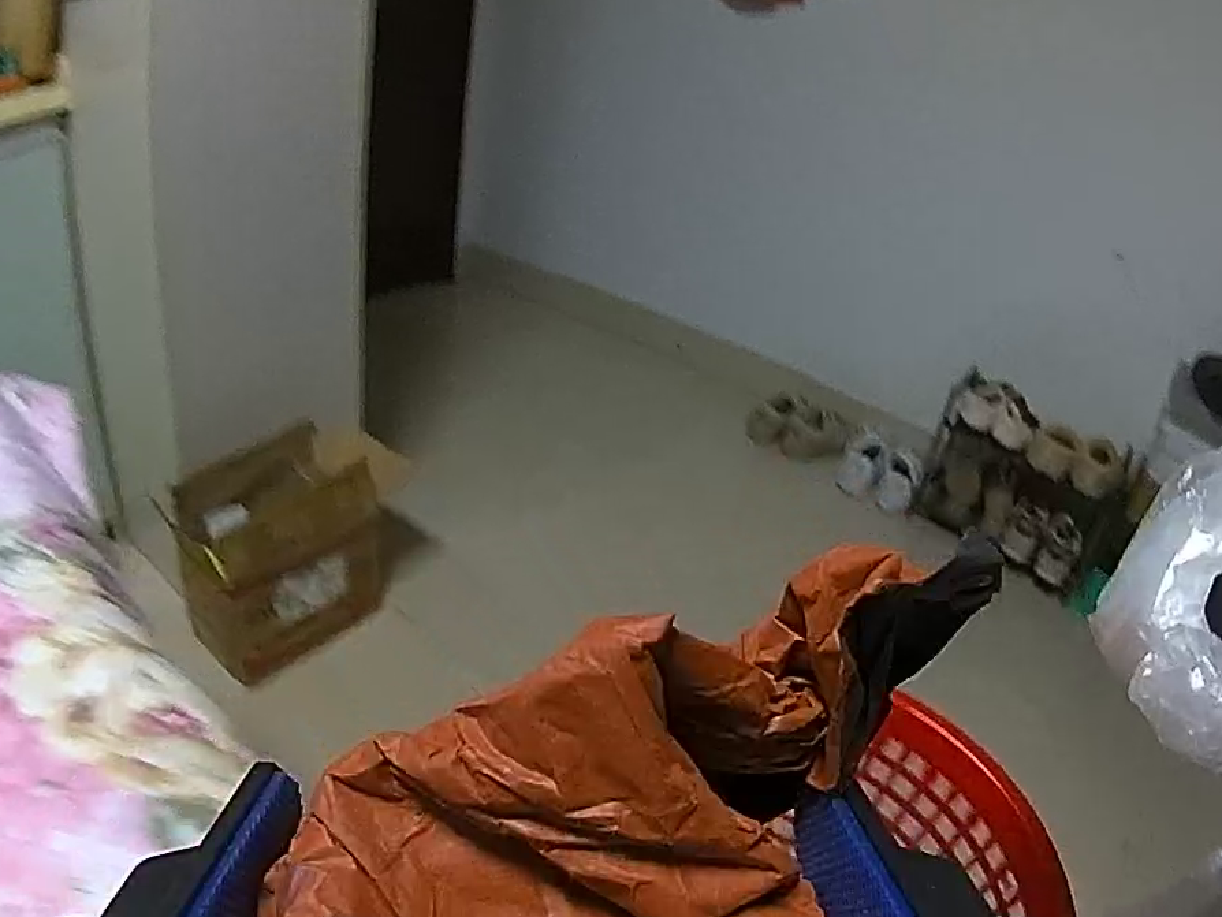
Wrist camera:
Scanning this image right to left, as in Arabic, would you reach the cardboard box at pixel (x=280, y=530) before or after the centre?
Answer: After.
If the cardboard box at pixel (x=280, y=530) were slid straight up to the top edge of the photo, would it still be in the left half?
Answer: Yes.
